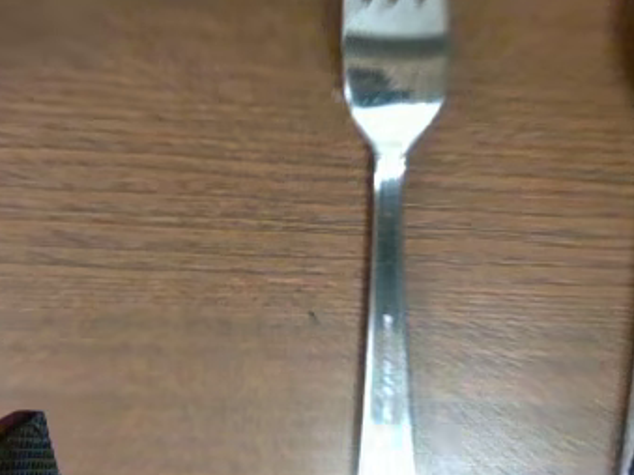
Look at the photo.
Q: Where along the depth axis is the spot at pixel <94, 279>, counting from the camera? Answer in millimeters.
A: 174 mm
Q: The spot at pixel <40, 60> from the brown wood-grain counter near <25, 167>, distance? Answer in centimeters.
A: 2.9 cm
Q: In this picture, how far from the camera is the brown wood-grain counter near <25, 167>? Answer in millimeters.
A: 168 mm
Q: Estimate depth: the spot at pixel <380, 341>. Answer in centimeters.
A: 17.7 cm
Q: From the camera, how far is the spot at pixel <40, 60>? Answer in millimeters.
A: 162 mm
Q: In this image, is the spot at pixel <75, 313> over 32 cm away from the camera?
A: No
